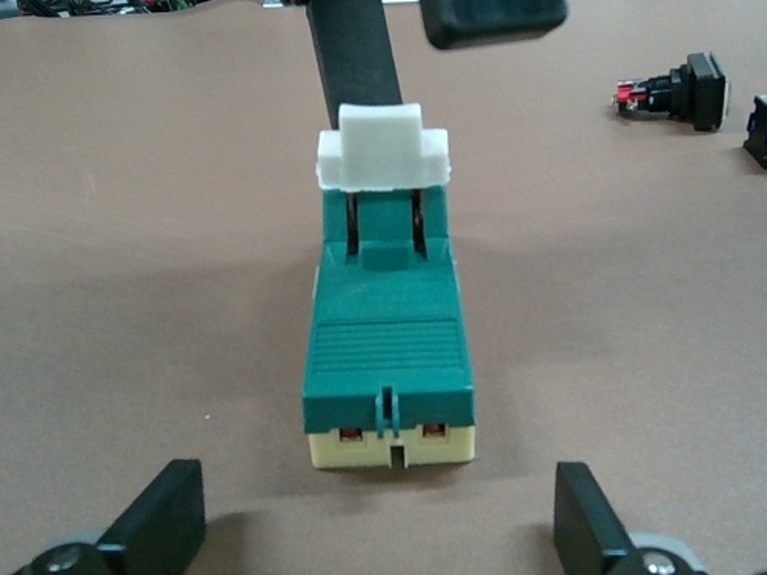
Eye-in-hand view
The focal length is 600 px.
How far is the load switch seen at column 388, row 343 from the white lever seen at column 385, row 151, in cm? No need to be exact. 6 centimeters.
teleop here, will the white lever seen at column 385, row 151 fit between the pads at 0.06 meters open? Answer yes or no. Yes.
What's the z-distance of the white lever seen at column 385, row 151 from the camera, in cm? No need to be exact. 18 centimeters.
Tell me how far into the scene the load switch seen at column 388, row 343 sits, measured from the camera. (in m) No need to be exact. 0.16 meters.
